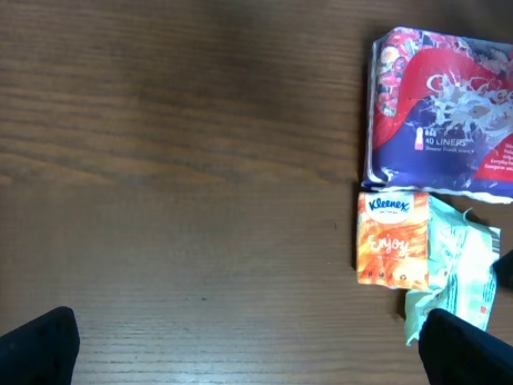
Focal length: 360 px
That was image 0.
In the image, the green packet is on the right.
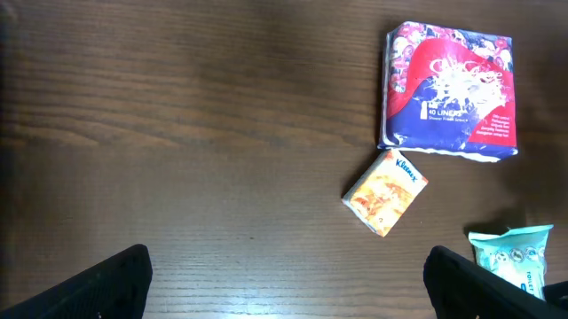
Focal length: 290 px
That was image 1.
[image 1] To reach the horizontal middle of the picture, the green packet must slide left.
